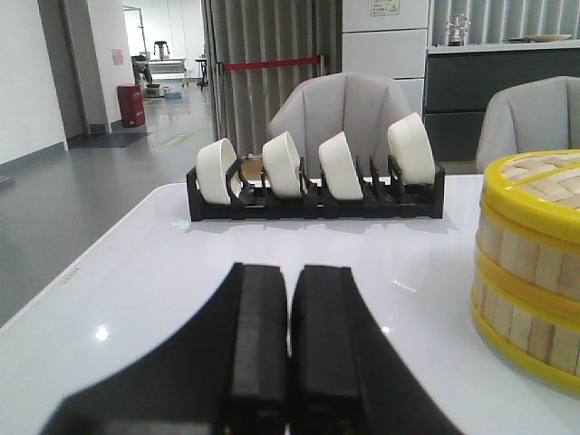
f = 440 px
What depth would a depth sensor at the camera report for the spot at pixel (485, 298), in mm? Answer in JSON. Answer: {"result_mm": 414}
Estimate depth: the spot at pixel (60, 352). Report lengths in mm. Answer in JSON. Answer: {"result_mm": 425}
So which is further, the spot at pixel (499, 112) or the spot at pixel (557, 262)? Answer in JSON. Answer: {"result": "spot at pixel (499, 112)"}
Depth reading at the spot at pixel (144, 284), in mm? Answer in JSON. Answer: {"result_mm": 543}
How far is the spot at pixel (450, 239) from me, looking through this camera, in mm? Answer in JSON. Answer: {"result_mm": 628}
